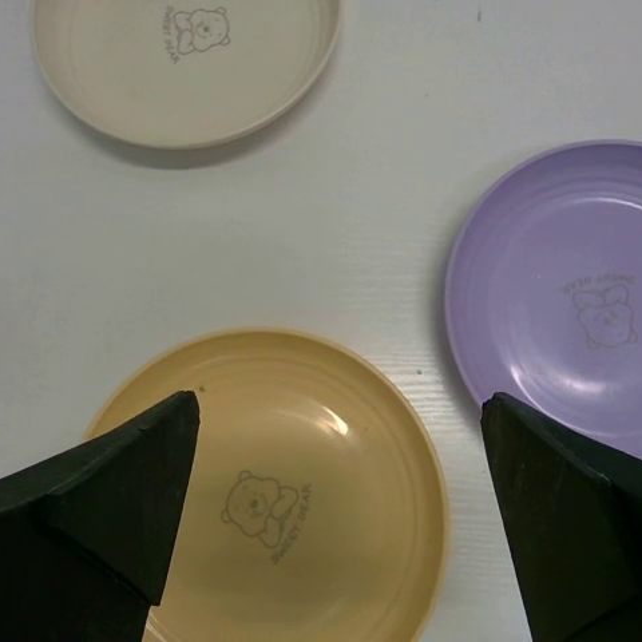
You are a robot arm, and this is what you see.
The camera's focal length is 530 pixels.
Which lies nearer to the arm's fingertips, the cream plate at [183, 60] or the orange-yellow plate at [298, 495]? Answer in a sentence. The orange-yellow plate — that one's closer.
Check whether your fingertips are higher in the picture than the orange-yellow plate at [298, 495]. Yes.
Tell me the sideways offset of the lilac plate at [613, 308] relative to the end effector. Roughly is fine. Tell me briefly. Should be 16 cm to the right.
